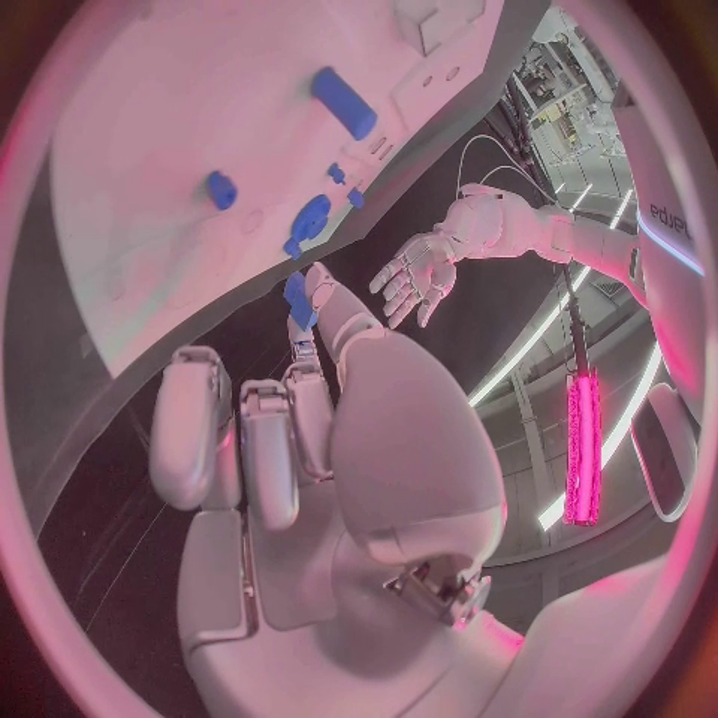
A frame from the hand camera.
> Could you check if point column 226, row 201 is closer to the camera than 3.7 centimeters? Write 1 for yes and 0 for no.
0
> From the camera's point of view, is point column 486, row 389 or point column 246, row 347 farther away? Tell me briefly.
Farther: point column 486, row 389
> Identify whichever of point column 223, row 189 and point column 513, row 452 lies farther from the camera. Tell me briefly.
Point column 513, row 452 is further.
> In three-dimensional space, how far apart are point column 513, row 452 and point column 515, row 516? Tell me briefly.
Estimated: 70.6 centimeters.
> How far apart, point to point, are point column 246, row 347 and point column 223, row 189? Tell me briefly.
Around 73.8 centimeters.
